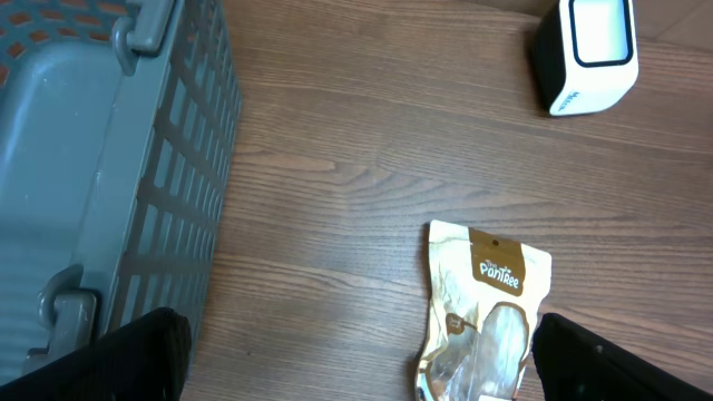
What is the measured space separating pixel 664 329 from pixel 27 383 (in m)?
0.560

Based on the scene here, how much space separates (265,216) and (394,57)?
251 millimetres

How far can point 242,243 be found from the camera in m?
0.389

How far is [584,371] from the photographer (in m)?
0.076

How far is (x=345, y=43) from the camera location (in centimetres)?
44.7

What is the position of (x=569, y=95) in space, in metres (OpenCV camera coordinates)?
(0.239, -0.120, 0.406)

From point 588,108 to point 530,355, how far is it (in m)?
0.301

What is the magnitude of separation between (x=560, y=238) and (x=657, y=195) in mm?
147

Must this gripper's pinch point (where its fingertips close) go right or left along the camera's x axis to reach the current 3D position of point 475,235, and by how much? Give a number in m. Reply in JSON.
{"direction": "right", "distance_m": 0.129}

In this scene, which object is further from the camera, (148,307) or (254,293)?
(254,293)

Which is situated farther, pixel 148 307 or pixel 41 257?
pixel 41 257

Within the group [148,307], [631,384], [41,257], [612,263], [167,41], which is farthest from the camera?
[612,263]

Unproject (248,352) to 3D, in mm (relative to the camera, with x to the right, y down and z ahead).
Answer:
(-113, 155, 370)

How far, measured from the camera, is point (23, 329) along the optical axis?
0.344 meters

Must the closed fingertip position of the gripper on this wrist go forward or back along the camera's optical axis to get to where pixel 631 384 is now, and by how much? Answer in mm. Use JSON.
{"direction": "back", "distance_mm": 32}

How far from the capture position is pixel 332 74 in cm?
43.7

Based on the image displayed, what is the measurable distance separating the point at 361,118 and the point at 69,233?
331 mm

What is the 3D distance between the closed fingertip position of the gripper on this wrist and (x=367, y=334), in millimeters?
309

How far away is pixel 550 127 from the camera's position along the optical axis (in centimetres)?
45.2

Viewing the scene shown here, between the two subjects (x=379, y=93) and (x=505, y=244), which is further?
(x=379, y=93)

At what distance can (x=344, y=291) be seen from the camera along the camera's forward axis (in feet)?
1.282

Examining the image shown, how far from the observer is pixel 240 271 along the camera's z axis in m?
0.384

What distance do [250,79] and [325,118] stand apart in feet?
0.330

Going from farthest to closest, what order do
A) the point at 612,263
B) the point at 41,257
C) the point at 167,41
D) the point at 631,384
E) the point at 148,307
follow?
the point at 612,263
the point at 41,257
the point at 148,307
the point at 167,41
the point at 631,384

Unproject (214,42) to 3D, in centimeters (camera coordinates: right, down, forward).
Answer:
(-10.5, -11.5, 26.1)

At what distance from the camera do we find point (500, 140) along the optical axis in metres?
0.442

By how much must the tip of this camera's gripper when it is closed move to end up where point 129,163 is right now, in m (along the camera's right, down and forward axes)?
(-0.096, -0.050, 0.057)
